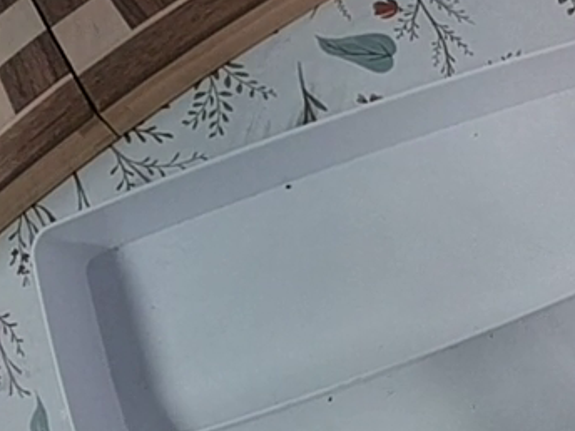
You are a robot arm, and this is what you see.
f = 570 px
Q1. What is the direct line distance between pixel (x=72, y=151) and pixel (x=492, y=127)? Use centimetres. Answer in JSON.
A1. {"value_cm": 16.7}

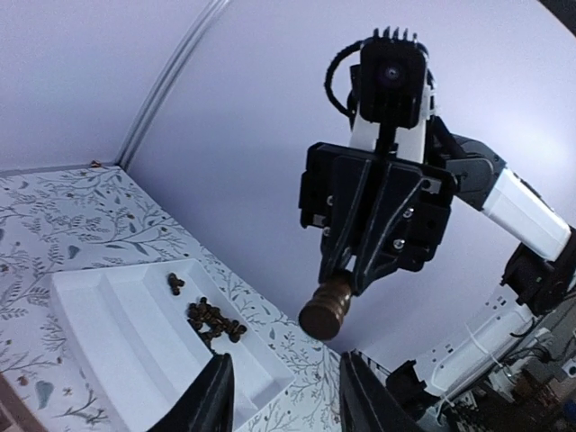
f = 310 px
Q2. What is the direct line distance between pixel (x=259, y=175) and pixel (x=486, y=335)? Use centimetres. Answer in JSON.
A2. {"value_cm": 50.7}

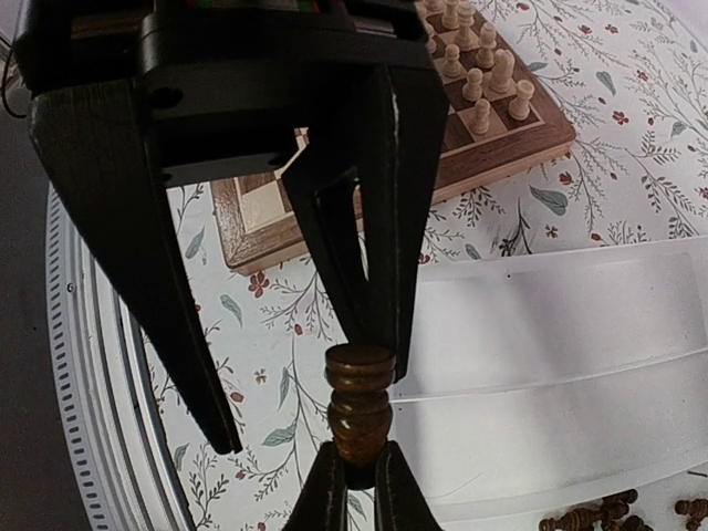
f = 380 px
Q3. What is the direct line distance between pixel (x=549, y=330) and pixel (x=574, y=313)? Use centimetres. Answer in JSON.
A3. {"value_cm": 2.3}

